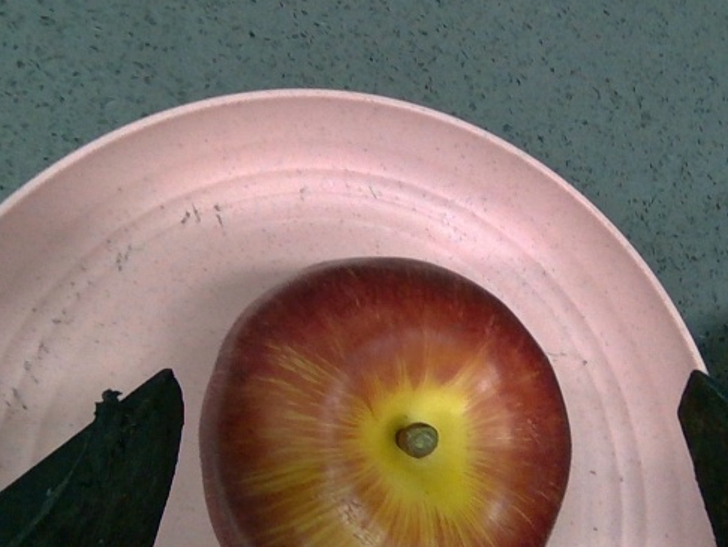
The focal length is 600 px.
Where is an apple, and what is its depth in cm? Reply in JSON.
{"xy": [385, 427], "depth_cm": 10.2}
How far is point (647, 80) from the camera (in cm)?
26.3
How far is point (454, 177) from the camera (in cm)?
19.6
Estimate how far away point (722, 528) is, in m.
0.09
